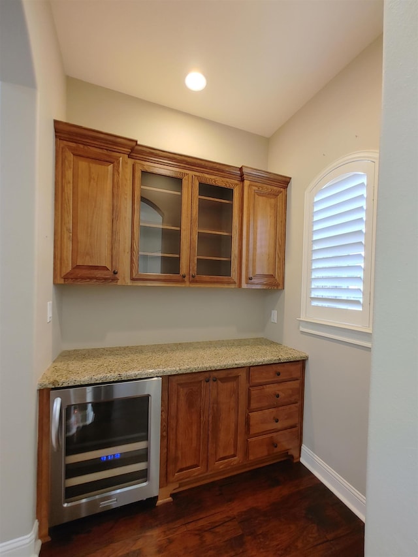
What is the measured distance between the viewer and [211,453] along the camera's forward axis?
1738 millimetres

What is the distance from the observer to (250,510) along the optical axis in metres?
1.58

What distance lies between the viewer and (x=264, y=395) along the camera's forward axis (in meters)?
1.90

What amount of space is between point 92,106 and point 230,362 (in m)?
2.33

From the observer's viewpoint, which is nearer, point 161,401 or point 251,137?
point 161,401

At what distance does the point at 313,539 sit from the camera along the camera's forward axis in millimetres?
1409

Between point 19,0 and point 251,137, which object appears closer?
point 19,0

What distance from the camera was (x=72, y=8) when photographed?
1.44m

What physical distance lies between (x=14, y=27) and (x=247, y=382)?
7.83ft

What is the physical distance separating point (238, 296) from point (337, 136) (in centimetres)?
159

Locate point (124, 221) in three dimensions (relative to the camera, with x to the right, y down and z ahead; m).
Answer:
(-0.63, -0.43, 1.79)

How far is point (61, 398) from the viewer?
138 centimetres

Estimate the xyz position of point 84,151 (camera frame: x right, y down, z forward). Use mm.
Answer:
(-865, -881, 1679)

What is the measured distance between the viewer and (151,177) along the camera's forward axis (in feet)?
6.24

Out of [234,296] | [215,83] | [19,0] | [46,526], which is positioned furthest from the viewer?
[234,296]

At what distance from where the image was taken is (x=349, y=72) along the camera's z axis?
1729 millimetres

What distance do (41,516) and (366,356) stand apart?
7.04ft

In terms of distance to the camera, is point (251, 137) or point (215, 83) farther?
point (251, 137)

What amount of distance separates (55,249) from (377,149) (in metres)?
2.22

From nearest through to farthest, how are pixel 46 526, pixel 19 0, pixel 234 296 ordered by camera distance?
pixel 19 0, pixel 46 526, pixel 234 296

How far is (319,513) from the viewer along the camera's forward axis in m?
1.57

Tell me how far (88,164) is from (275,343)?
7.25ft

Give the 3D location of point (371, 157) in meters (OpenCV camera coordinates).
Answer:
(1.06, -0.79, 1.57)
